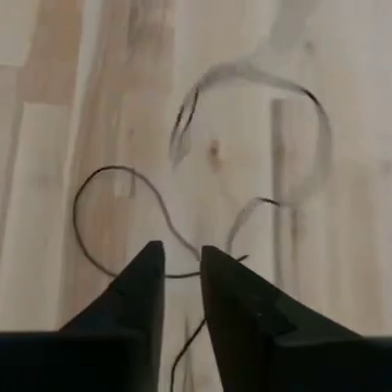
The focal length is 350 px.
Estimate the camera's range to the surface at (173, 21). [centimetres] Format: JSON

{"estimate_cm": 33.8}

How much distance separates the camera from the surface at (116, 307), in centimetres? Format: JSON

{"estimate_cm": 6.4}

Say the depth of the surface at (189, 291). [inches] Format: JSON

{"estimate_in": 11.2}

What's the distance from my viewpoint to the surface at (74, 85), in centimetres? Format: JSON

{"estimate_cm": 30.9}

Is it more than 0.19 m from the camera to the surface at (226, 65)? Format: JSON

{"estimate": true}

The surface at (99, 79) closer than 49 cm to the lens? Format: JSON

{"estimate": true}

